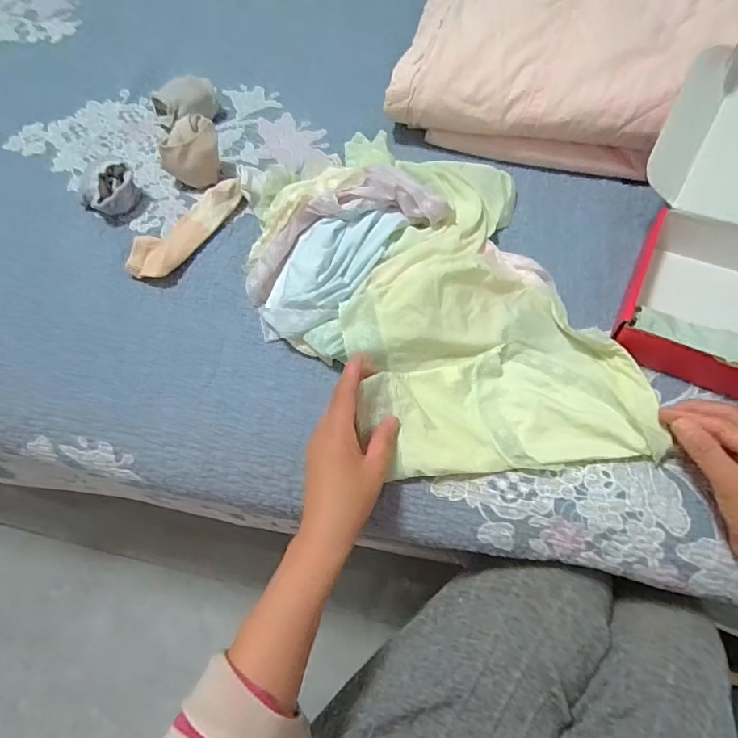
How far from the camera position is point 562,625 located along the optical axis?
1.306ft

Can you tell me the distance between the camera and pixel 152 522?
31.94 inches

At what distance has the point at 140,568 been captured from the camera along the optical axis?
2.653ft

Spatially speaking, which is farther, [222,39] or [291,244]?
[222,39]

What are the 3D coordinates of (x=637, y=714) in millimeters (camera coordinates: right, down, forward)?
(218, 281, 377)

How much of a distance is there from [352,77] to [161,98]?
0.784 feet

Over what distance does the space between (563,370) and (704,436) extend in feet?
0.371

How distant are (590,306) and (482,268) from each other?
127 mm

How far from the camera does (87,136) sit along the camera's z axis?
0.564 m

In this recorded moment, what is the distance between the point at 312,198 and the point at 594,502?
359 millimetres

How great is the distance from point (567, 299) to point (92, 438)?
0.479 metres

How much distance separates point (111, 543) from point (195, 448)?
499 millimetres

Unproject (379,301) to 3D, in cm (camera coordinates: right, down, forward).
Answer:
(1.0, -6.0, 41.3)

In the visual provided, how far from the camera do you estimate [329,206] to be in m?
0.418

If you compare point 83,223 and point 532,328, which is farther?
point 83,223

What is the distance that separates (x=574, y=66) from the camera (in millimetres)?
477

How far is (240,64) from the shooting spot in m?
0.632

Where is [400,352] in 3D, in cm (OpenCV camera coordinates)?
(2.8, -1.5, 41.1)

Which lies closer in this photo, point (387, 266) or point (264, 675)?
point (264, 675)

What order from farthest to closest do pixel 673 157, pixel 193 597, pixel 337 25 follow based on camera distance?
pixel 193 597
pixel 337 25
pixel 673 157

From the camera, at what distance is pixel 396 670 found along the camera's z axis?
0.417 meters

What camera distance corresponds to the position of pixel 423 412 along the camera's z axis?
41.0 centimetres

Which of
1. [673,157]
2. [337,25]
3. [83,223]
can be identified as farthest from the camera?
[337,25]
